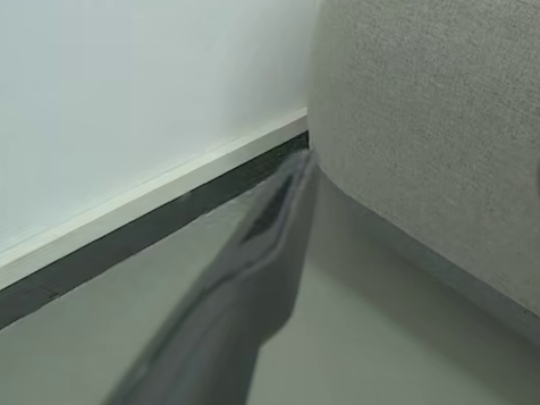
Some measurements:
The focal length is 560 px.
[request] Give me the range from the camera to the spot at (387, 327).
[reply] About 51.3 centimetres.
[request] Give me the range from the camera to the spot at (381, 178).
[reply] About 44.2 centimetres.
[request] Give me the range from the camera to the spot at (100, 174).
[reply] About 53.5 centimetres.
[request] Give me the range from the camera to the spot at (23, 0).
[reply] About 42.1 centimetres.
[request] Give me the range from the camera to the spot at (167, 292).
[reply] About 56.0 centimetres.
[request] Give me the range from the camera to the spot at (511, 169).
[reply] About 34.2 centimetres.
